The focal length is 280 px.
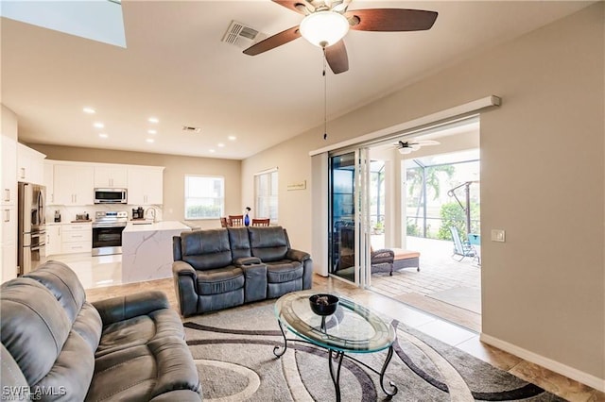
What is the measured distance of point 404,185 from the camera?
7.33 m

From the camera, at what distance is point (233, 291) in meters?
3.51

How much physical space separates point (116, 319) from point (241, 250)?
6.70ft

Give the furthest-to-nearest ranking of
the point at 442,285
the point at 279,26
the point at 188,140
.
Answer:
the point at 188,140 > the point at 442,285 > the point at 279,26

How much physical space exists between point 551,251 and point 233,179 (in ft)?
27.6

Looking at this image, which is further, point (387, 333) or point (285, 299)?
point (285, 299)

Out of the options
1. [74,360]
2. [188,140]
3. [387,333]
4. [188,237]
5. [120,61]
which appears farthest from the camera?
[188,140]

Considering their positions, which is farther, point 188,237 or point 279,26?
point 188,237

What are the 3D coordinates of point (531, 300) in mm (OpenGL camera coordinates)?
(1983, -863, -2430)

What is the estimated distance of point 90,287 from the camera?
174 inches

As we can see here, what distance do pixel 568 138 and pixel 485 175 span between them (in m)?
0.67

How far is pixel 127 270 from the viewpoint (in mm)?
4664

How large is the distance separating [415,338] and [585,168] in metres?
2.03

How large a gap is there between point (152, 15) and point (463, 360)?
3838 mm

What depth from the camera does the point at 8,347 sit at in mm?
1038

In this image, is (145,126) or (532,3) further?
(145,126)

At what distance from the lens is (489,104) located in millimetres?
2621

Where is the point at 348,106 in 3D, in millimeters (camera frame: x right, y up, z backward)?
(698, 1447, -4277)

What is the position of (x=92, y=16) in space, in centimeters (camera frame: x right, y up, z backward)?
(-190, 167, -254)

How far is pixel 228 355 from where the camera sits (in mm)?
2461

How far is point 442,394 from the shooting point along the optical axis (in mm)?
1972

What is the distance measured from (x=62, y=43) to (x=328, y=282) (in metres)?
4.50

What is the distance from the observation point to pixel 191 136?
6.17m
